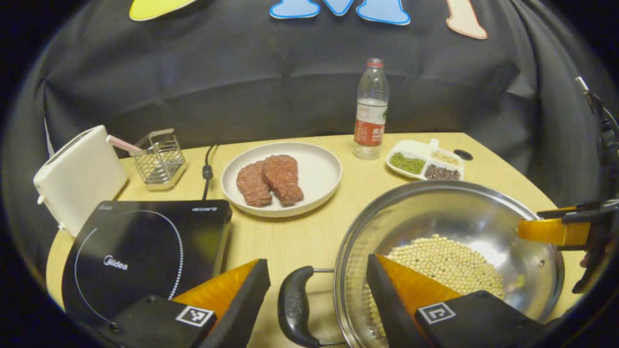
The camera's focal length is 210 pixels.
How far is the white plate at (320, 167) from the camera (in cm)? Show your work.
True span: about 21.4 cm
Edges: (221, 179), (340, 179)
Span in pixels = 340 - 221 = 119 px
Depth = focal length * true span / span in pixels = 210 * 21.4 / 119 = 37.8 cm
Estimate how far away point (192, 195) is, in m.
0.352
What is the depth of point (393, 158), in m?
0.407
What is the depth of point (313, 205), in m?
0.296
